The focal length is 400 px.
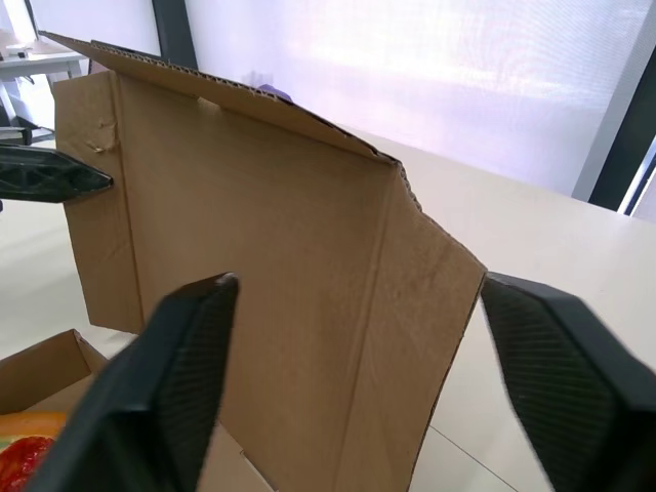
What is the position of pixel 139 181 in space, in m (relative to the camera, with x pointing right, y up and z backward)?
(-0.103, 0.036, -0.222)

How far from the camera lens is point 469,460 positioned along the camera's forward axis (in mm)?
232

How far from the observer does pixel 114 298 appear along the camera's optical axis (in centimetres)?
27.0

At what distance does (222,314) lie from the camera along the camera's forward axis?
0.288 feet

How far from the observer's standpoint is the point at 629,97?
55.9 centimetres

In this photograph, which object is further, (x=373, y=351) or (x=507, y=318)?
(x=373, y=351)

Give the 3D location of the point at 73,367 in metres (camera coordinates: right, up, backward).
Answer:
(-0.162, -0.077, -0.257)

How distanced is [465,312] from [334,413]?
0.08 m

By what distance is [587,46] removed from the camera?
1.884 feet

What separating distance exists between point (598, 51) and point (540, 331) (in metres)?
0.67

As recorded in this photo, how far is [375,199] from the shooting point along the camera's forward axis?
111 mm

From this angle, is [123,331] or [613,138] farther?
[613,138]

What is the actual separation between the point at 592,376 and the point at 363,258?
0.07 meters

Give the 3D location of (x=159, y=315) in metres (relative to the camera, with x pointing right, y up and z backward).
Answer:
(-0.030, -0.012, -0.073)

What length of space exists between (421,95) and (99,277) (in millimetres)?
697

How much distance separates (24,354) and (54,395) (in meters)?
0.04

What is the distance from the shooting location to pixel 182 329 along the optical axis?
0.224 feet

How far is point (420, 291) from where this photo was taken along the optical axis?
10.0cm

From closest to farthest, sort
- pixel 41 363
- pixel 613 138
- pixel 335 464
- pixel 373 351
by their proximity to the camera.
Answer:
pixel 373 351 < pixel 335 464 < pixel 41 363 < pixel 613 138

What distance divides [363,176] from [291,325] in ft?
0.23

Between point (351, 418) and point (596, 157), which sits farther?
point (596, 157)

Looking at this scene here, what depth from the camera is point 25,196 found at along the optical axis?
223 millimetres

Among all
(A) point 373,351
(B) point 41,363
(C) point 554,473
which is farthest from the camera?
(B) point 41,363
